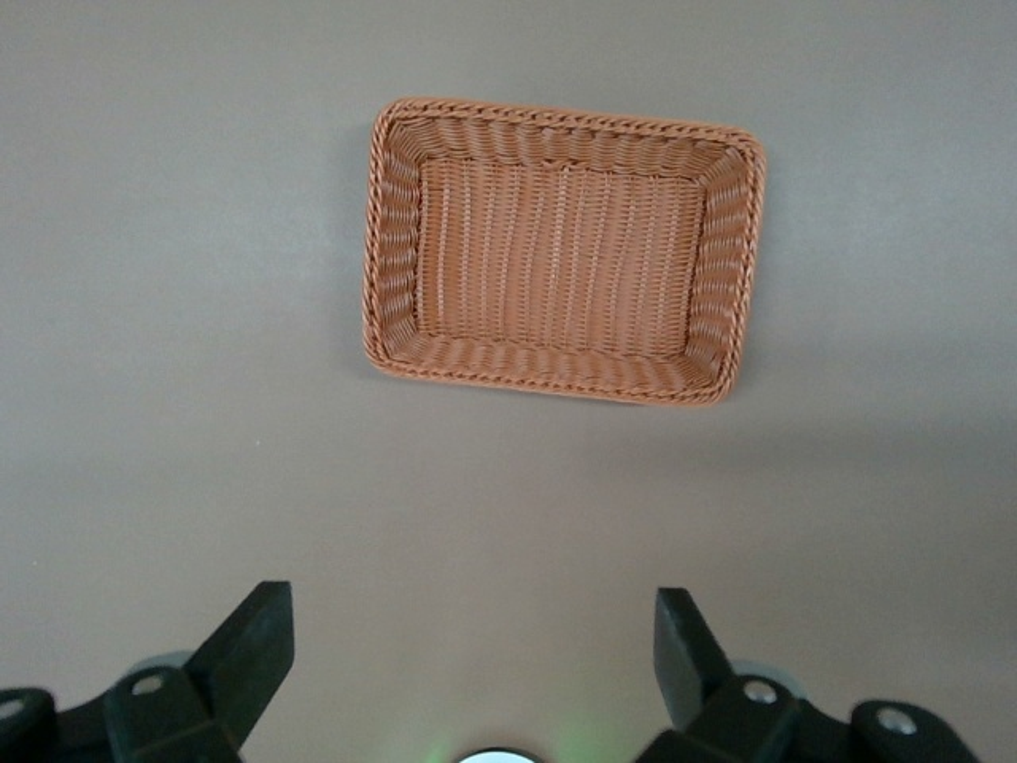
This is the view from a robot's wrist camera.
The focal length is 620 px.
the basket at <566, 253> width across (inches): 13.4
